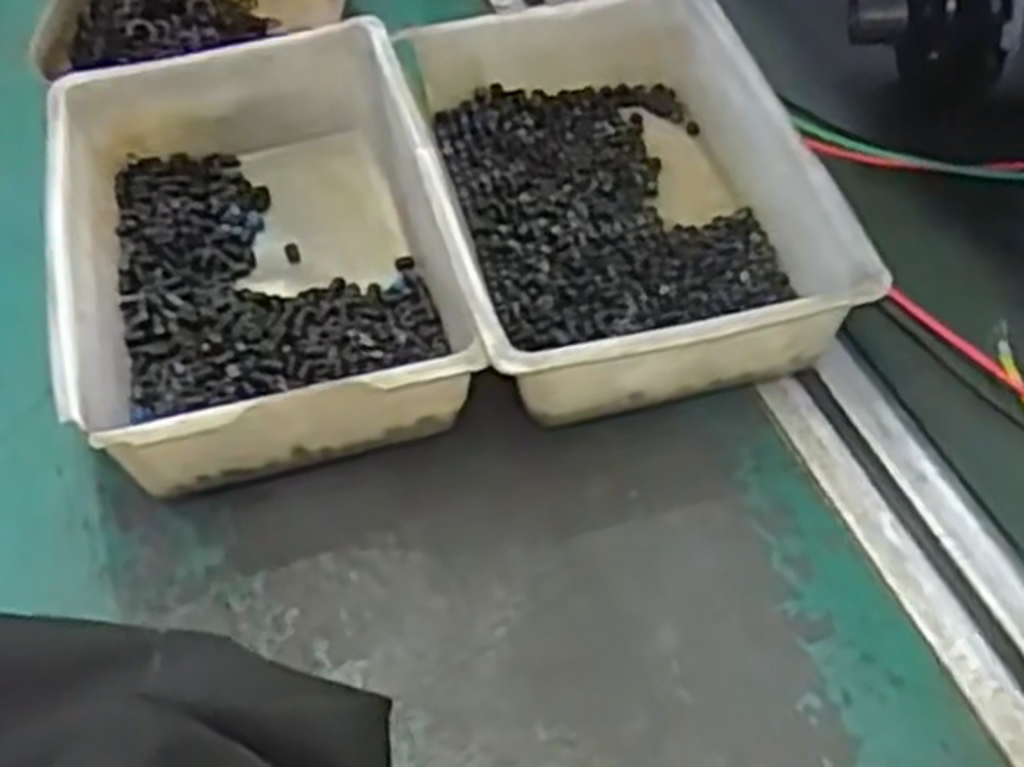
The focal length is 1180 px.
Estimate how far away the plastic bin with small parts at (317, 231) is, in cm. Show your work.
Edges: (193, 56), (293, 470)
Real span: about 16.7 cm
Span in the image = sqrt((293 - 193)^2 + (470 - 56)^2) = 426 px
Depth = focal length * real span / span in the image = 1180 * 16.7 / 426 = 46.3 cm
